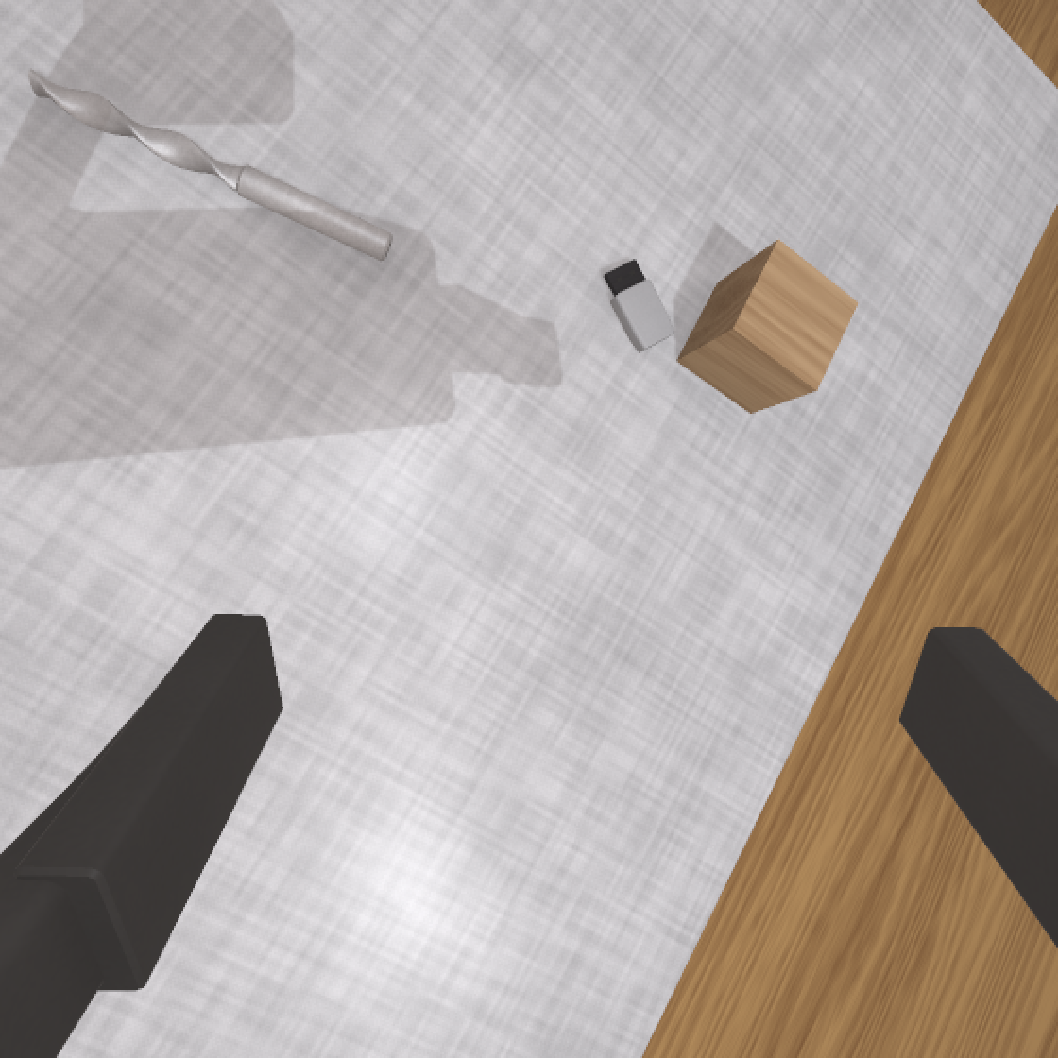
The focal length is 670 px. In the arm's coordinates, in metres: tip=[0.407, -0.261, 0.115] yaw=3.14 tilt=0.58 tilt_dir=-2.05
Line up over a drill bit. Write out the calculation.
Drill bit: at (233, 176)
Spot straight below the gripper: (442, 607)
Gap right in the picture ~ -0.072 m
Gap up in the picture ~ 0.138 m
Picture right, in the arm's axes = (cos(yaw), sin(yaw)) = (cos(3.14), sin(3.14)) = (-1.000, 0.002)
Picture up, in the arm's axes = (-sin(yaw), cos(yaw)) = (-0.002, -1.000)
Move = gap right * picture right + gap up * picture up = -0.072 * (-1.000, 0.002) + 0.138 * (-0.002, -1.000) = (0.072, -0.138) m
New position = tip + move = (0.407, -0.261) + (0.072, -0.138) = (0.479, -0.399) m
Distance to move = sqrt(0.072**2 + (-0.138)**2) = 0.156 m
Lined up before moving (within 0.02 m)? 0.156 >= 0.02, so no
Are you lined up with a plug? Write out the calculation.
Plug: at (637, 307)
Spot straight below the gripper: (442, 607)
Gap right in the picture ~ 0.070 m
Gap up in the picture ~ 0.114 m
Picture right, in the arm's axes = (cos(yaw), sin(yaw)) = (cos(3.14), sin(3.14)) = (-1.000, 0.002)
Picture up, in the arm's axes = (-sin(yaw), cos(yaw)) = (-0.002, -1.000)
Move = gap right * picture right + gap up * picture up = 0.070 * (-1.000, 0.002) + 0.114 * (-0.002, -1.000) = (-0.070, -0.114) m
New position = tip + move = (0.407, -0.261) + (-0.070, -0.114) = (0.337, -0.375) m
Distance to move = sqrt((-0.070)**2 + (-0.114)**2) = 0.134 m
Lined up (within 0.02 m)? 0.134 >= 0.02, so no
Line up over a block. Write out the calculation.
Block: at (767, 329)
Spot straight below the gripper: (442, 607)
Gap right in the picture ~ 0.104 m
Gap up in the picture ~ 0.098 m
Picture right, in the arm's axes = (cos(yaw), sin(yaw)) = (cos(3.14), sin(3.14)) = (-1.000, 0.002)
Picture up, in the arm's axes = (-sin(yaw), cos(yaw)) = (-0.002, -1.000)
Move = gap right * picture right + gap up * picture up = 0.104 * (-1.000, 0.002) + 0.098 * (-0.002, -1.000) = (-0.104, -0.098) m
New position = tip + move = (0.407, -0.261) + (-0.104, -0.098) = (0.303, -0.359) m
Distance to move = sqrt((-0.104)**2 + (-0.098)**2) = 0.143 m
Lined up before moving (within 0.02 m)? 0.143 >= 0.02, so no
